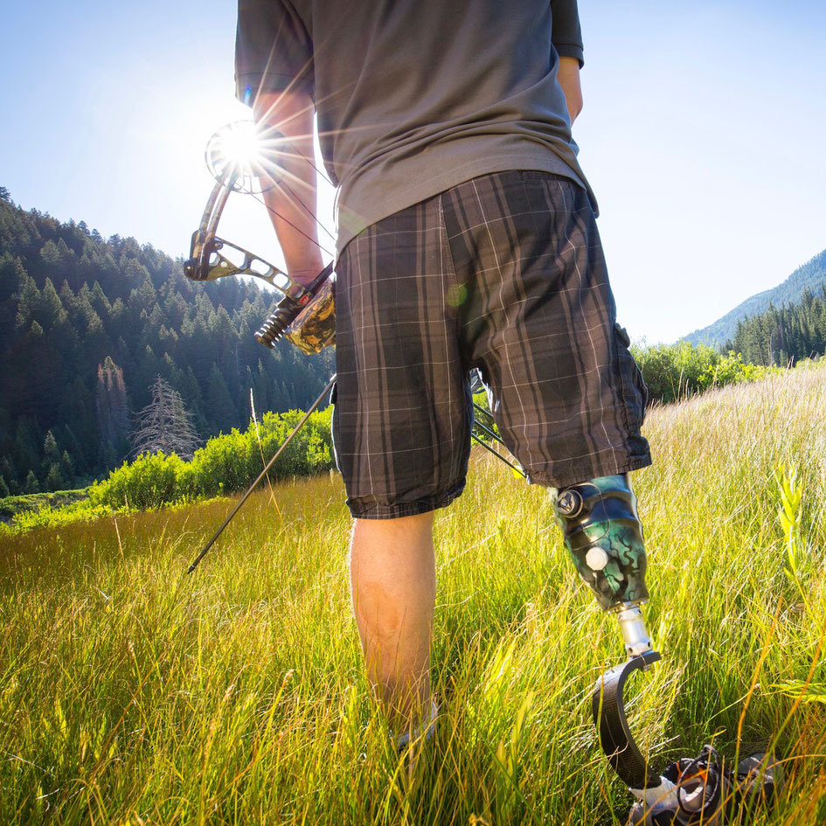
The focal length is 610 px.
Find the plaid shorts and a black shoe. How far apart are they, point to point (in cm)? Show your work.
Plaid shorts: pixel (488, 321), depth ≈ 87.4 cm
Black shoe: pixel (707, 791), depth ≈ 70.2 cm
Gap across the image ≈ 61.4 cm
Depth gap = 87.4 − 70.2 = 17.2 cm
Distance = √(gap across the image² + depth gap²) = √(61.4² + 17.2²) = 63.8 cm
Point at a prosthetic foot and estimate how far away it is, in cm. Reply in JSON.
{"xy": [624, 594], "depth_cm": 78.3}
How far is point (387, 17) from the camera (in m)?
0.922
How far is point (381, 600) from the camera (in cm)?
87.9
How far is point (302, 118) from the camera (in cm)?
111.7
